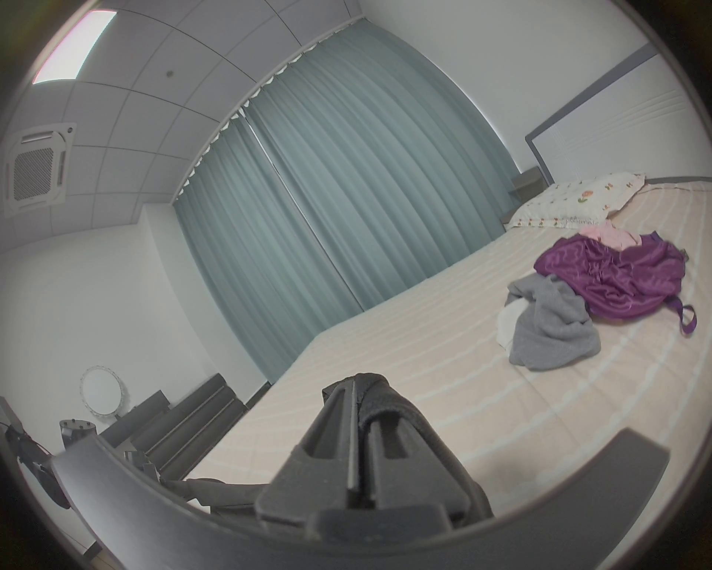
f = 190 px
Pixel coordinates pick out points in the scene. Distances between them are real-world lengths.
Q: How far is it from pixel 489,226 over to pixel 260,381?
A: about 2.93 m
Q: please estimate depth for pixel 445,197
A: about 1.28 m
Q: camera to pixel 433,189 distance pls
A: about 1.29 m
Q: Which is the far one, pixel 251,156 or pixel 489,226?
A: pixel 251,156
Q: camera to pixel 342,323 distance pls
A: about 1.35 m
